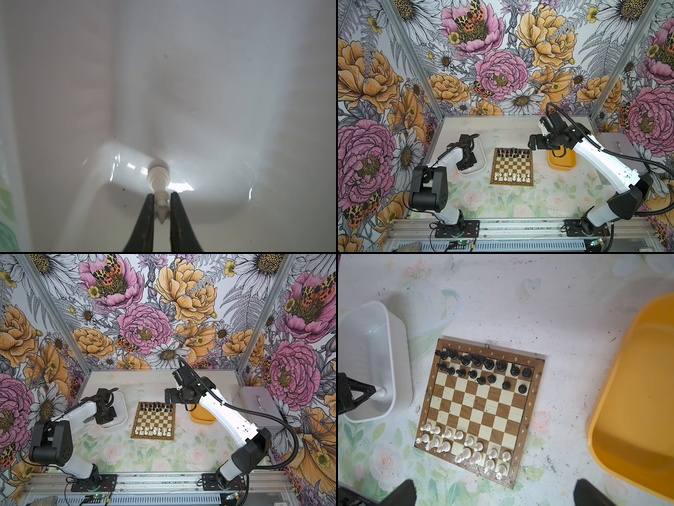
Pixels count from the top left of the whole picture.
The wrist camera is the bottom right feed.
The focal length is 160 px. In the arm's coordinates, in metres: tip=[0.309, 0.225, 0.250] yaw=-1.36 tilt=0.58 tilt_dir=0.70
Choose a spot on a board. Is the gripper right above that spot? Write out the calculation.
Board: at (480, 404)
Where the gripper would land: (528, 427)
Offset right in the image ~ -0.097 m
Offset up in the image ~ 0.040 m
Image right, in the arm's axes = (cos(yaw), sin(yaw)) = (cos(-1.36), sin(-1.36)) = (0.209, -0.978)
Image up, in the arm's axes = (-sin(yaw), cos(yaw)) = (0.978, 0.209)
Move = offset right * image right + offset up * image up = -0.097 * (0.209, -0.978) + 0.040 * (0.978, 0.209) = (0.019, 0.103) m
Target = tip + move = (0.309, 0.225) + (0.019, 0.103) = (0.328, 0.328) m
Distance to move = sqrt(0.019**2 + 0.103**2) = 0.105 m
Lined up (within 0.02 m)? 0.105 >= 0.02, so no
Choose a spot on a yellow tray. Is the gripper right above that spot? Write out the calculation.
Yellow tray: at (670, 392)
Where the gripper would land: (528, 427)
Offset right in the image ~ 0.222 m
Offset up in the image ~ 0.060 m
Image right, in the arm's axes = (cos(yaw), sin(yaw)) = (cos(-1.36), sin(-1.36)) = (0.209, -0.978)
Image up, in the arm's axes = (-sin(yaw), cos(yaw)) = (0.978, 0.209)
Move = offset right * image right + offset up * image up = 0.222 * (0.209, -0.978) + 0.060 * (0.978, 0.209) = (0.105, -0.205) m
Target = tip + move = (0.309, 0.225) + (0.105, -0.205) = (0.414, 0.020) m
Distance to move = sqrt(0.105**2 + (-0.205)**2) = 0.230 m
Lined up (within 0.02 m)? 0.230 >= 0.02, so no
